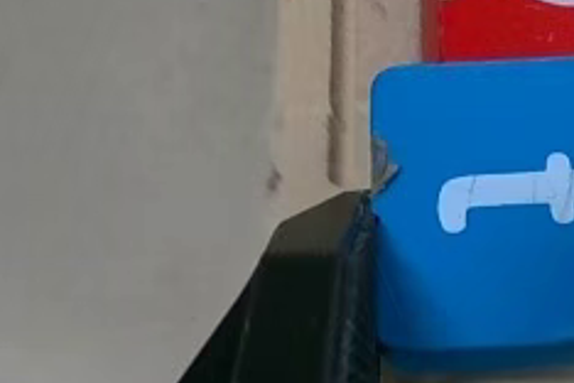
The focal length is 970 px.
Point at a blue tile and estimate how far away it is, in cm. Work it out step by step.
Pixel: (526, 195)
Endpoints: (524, 62), (538, 366)
Span in the image = sqrt((538 - 524)^2 + (366 - 62)^2) = 304 px
True span ≈ 3.0 cm
Depth = focal length * true span / span in the image = 970 * 3.0 / 304 = 9.6 cm
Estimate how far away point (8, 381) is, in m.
0.10
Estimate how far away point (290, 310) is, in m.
0.07
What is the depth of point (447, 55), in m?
0.11
